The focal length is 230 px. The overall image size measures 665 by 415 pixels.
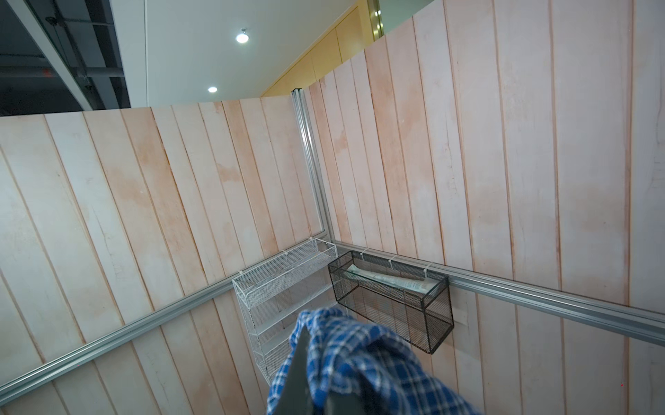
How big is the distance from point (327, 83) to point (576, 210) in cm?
65.9

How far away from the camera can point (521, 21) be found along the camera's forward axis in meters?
0.384

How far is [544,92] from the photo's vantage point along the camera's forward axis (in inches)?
15.14

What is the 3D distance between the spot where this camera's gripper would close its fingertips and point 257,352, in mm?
694

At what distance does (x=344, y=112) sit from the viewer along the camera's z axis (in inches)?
28.64

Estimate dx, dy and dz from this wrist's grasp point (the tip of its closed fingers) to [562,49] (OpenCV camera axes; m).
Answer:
(0.380, -0.272, 0.263)

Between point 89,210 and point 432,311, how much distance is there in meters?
0.924

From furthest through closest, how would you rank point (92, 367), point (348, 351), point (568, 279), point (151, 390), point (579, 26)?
1. point (151, 390)
2. point (92, 367)
3. point (568, 279)
4. point (579, 26)
5. point (348, 351)

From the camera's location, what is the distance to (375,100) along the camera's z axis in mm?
635

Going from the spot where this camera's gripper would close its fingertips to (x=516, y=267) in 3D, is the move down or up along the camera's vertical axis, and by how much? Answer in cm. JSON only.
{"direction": "down", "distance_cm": 7.2}

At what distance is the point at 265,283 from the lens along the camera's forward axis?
0.718m

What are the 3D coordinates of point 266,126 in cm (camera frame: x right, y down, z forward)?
(-17.4, -25.0, 80.0)

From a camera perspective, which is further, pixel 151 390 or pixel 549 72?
pixel 151 390

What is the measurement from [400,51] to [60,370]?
1.031 meters

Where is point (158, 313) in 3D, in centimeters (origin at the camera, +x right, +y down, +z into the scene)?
(-42.0, 27.6, 61.9)

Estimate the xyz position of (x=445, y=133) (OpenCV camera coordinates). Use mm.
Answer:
(289, -148, 522)

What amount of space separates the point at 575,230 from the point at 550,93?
8.73 inches

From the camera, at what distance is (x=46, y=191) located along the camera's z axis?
1.706 ft

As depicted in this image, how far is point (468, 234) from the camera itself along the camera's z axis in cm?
53.8

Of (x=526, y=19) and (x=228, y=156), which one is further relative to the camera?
(x=228, y=156)

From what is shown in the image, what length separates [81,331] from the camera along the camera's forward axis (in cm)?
55.0

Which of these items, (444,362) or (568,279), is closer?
(568,279)

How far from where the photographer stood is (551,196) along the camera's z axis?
0.411 metres

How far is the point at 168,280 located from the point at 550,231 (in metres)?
0.882

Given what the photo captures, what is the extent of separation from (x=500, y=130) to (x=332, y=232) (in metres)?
0.618

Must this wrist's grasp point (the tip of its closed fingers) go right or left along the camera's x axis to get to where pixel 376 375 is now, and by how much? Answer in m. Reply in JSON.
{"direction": "right", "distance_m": 0.017}

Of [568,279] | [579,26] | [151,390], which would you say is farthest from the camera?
[151,390]
